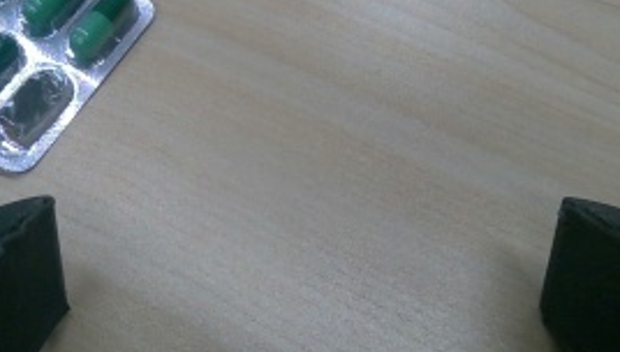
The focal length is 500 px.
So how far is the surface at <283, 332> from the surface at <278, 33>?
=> 0.077 meters
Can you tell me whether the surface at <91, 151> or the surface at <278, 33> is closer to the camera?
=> The surface at <91, 151>
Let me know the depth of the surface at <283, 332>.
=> 0.100 meters
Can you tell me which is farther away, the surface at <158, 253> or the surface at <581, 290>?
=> The surface at <158, 253>
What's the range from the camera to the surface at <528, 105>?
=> 0.131 meters
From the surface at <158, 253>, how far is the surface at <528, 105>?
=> 0.096 meters
